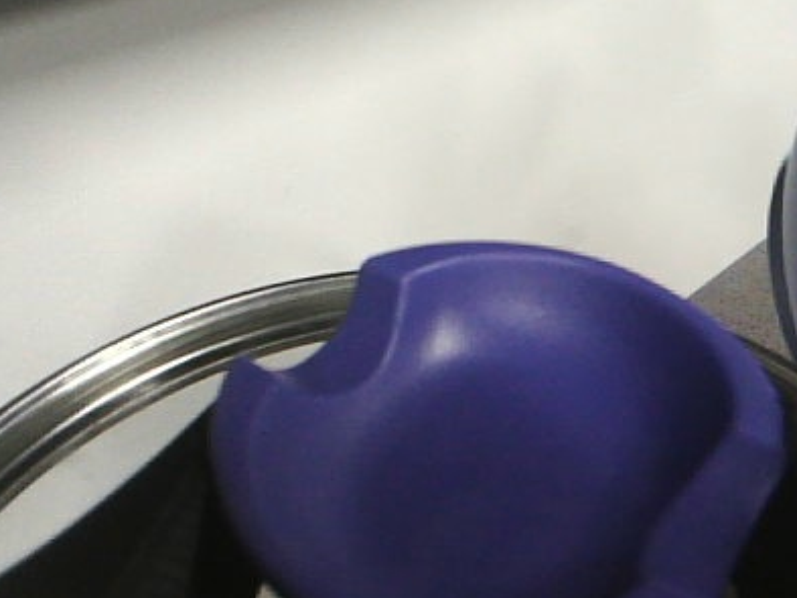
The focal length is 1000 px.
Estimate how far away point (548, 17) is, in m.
0.455
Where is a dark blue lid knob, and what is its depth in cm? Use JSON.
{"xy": [499, 453], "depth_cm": 10.6}
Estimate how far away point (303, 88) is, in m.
0.367
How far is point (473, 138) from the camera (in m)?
0.441
